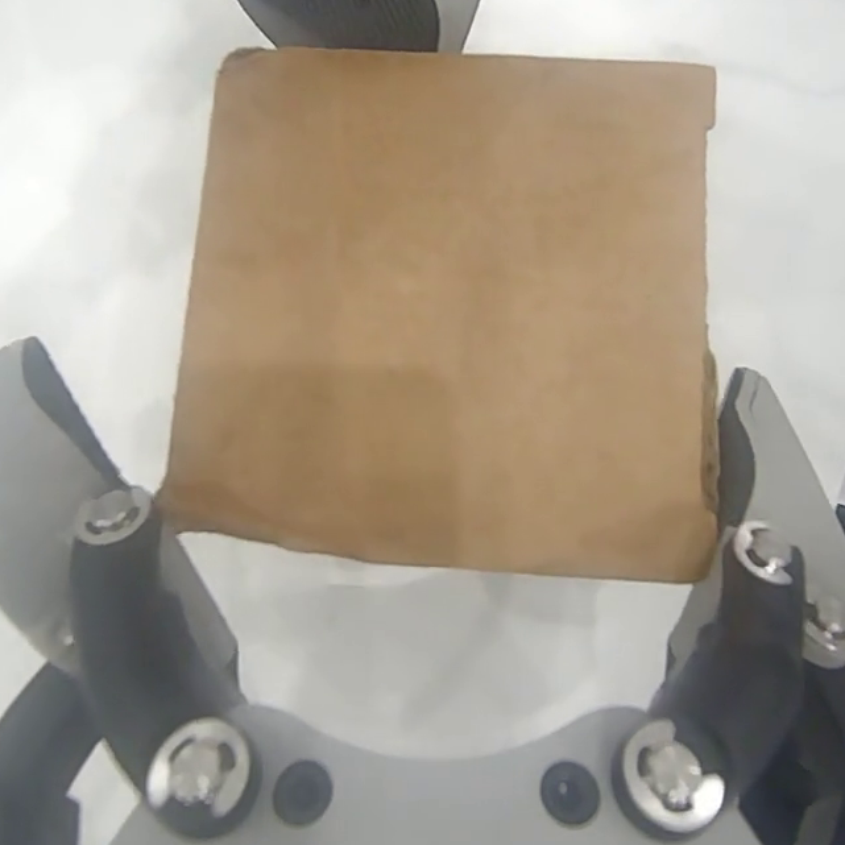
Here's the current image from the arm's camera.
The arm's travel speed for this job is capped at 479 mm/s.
> depth of the carton @ (442, 291)
Around 0.099 meters.
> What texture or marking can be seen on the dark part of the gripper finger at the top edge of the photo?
It has fine ridged lines.
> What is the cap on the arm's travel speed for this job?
479 mm/s
> Measure the width of the carton @ (442, 291) from the image.
Maybe 0.081 meters.
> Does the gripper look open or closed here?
The gripper is open, with its fingers spread apart.
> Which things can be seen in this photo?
A flat-faced cardboard piece, grey and black gripper fingers with metal fasteners, and a white surface are in view.
